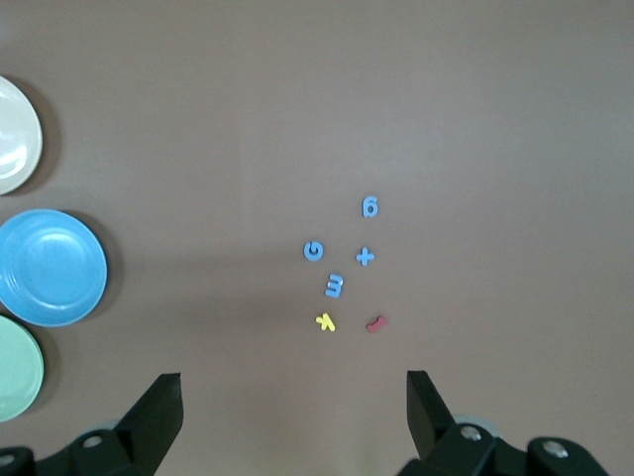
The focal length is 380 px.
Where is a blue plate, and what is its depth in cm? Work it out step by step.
Position in the image: (53, 270)
Edge pixels: (53, 210), (53, 325)
Apparent size = 325 − 210 = 115 px
Actual size ≈ 19.5 cm
Distance from the camera = focal length × actual size ÷ apparent size = 380 × 19.5 ÷ 115 = 64.4 cm
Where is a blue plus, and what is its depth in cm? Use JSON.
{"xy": [364, 257], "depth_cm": 64.9}
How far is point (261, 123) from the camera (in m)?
0.63
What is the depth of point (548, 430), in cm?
68.1
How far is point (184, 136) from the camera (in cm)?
63.3
